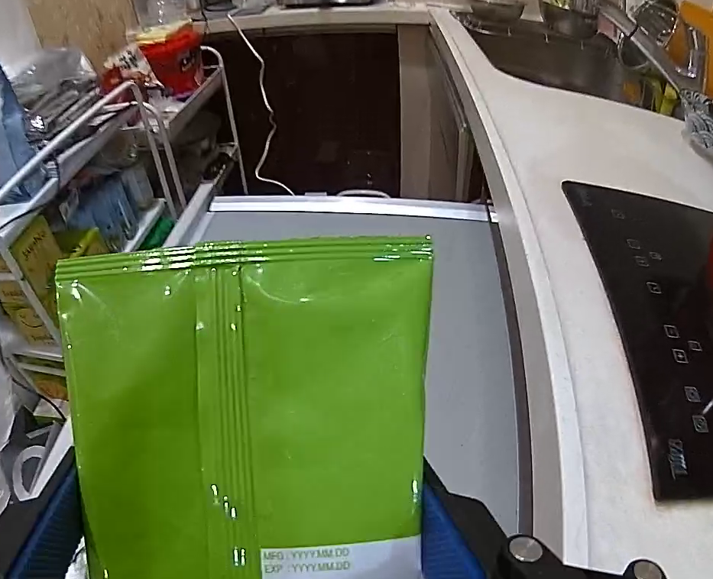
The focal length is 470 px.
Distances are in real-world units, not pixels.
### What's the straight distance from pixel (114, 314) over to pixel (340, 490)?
~7 cm

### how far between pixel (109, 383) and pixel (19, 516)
~4 cm

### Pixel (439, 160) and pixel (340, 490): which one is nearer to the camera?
pixel (340, 490)

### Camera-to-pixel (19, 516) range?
~7 cm

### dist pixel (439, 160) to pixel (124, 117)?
~98 cm

